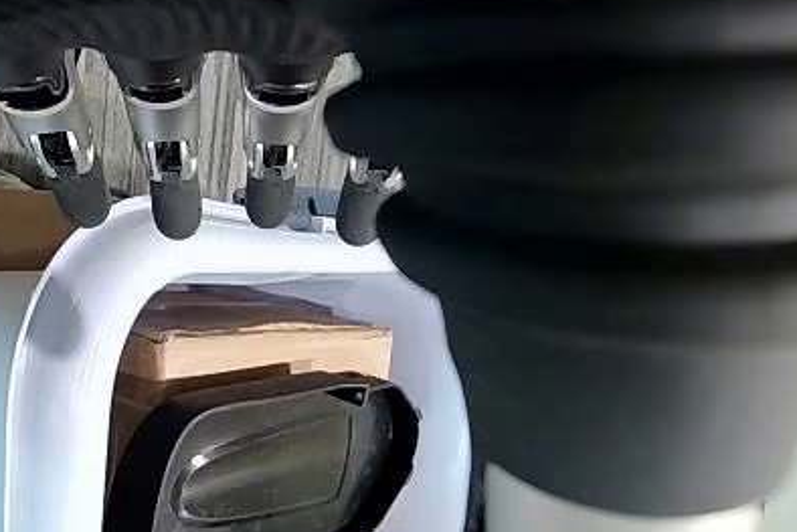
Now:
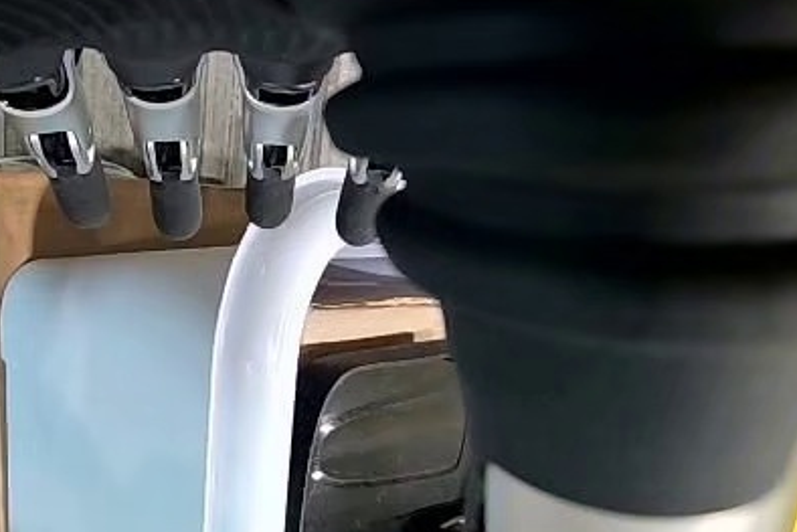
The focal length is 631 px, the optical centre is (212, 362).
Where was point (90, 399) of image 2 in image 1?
out of view
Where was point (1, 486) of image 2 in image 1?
out of view
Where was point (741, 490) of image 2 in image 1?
on the gripper
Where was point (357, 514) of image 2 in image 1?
out of view
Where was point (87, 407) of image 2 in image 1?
out of view
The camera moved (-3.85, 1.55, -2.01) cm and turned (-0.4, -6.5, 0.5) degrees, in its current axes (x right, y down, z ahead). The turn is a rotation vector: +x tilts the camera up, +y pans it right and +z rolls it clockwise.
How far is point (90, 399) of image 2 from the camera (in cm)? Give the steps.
Match in image 1: out of view, so can't triangulate
Depth by eye ≈ 36.5 cm
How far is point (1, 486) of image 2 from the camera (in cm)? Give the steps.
Match in image 1: out of view, so can't triangulate
Depth by eye ≈ 46.9 cm
